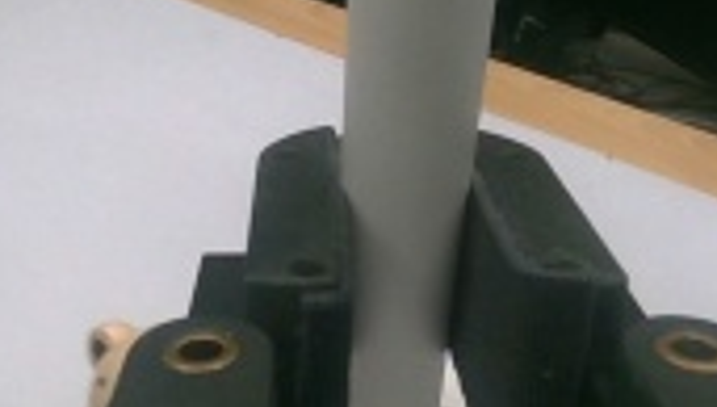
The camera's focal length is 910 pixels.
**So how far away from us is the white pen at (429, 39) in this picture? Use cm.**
approximately 6.7 centimetres

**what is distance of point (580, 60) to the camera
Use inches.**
approximately 83.7 inches

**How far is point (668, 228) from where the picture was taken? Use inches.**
approximately 14.6 inches

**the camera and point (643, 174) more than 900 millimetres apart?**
no

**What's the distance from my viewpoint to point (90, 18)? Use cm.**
approximately 50.9 centimetres

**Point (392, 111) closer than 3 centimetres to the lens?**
no

